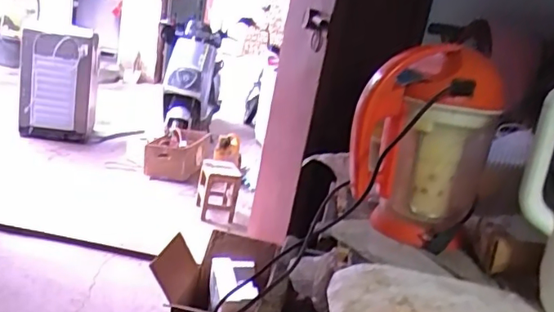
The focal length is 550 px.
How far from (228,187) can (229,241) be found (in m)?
1.331

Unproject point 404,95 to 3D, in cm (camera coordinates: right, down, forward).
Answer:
(18.8, -8.8, 80.1)

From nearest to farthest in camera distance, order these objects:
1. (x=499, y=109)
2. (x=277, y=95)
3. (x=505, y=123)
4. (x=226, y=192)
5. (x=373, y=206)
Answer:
1. (x=499, y=109)
2. (x=373, y=206)
3. (x=505, y=123)
4. (x=277, y=95)
5. (x=226, y=192)

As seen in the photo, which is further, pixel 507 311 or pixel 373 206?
pixel 373 206

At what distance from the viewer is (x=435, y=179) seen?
84.0 centimetres

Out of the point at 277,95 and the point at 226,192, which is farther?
the point at 226,192

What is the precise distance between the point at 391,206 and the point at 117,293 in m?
1.452

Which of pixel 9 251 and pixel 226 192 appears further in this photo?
pixel 226 192

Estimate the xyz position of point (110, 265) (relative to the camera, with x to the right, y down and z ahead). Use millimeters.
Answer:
(-645, 426, 2119)

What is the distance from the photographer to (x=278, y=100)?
6.752 feet

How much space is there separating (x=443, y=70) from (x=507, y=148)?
0.414 metres

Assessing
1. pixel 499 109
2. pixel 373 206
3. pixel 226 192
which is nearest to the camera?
pixel 499 109

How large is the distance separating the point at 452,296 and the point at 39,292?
64.63 inches

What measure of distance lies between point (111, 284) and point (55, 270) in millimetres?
216

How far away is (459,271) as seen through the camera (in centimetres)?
74.5

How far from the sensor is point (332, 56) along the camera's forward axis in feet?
5.599

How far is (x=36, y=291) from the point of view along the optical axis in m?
1.885

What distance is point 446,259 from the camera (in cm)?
77.5

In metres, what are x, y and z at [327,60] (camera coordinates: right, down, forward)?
(0.156, -0.298, 1.694)

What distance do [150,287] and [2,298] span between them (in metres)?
0.494

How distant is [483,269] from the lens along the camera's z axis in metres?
0.752

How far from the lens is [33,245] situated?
215.1cm

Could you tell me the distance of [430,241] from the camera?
2.632 ft
